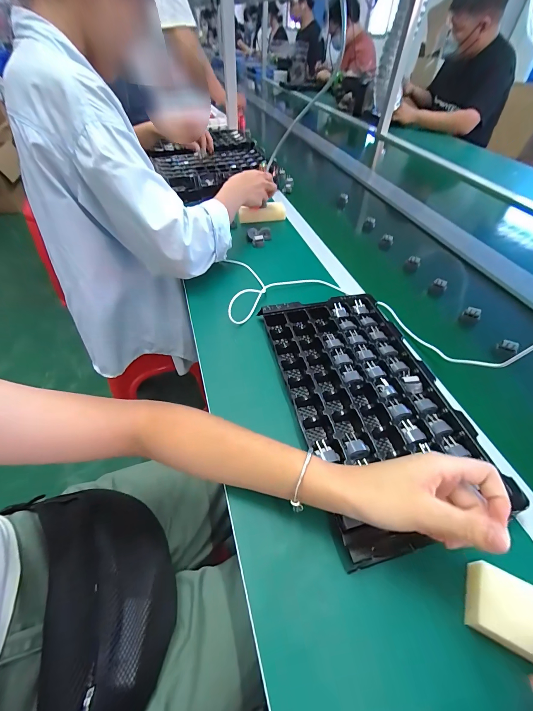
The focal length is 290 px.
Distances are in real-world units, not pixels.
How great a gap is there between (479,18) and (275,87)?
1321 mm

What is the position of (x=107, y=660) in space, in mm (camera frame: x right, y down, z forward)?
(-158, 304, 292)

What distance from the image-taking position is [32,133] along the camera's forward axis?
0.438m

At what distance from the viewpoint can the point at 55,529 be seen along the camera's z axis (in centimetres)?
35.6

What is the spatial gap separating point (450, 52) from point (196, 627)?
2.023 meters

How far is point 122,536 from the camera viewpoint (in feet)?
1.202

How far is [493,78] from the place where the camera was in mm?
1209

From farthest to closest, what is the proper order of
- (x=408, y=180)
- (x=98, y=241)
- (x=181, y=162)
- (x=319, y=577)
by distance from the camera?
1. (x=408, y=180)
2. (x=181, y=162)
3. (x=98, y=241)
4. (x=319, y=577)

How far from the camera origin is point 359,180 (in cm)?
134.9

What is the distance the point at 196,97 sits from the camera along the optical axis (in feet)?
4.891

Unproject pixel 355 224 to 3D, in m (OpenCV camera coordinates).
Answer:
(0.471, -0.692, 1.559)

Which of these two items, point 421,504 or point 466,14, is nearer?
point 421,504

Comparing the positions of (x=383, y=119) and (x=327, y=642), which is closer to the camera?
(x=327, y=642)

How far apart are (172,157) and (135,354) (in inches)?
24.00

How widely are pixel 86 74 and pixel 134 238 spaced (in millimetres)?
219

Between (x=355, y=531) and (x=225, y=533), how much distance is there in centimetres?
32.1

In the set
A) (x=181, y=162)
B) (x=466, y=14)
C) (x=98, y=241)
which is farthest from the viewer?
(x=466, y=14)

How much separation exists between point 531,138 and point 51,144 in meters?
2.805

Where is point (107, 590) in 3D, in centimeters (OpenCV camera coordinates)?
(-17.8, 26.3, 33.0)

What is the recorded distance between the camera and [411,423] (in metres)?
0.370

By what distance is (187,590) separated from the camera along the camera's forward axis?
1.321ft

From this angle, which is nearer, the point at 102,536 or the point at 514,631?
the point at 514,631

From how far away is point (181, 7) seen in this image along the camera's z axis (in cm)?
102.5
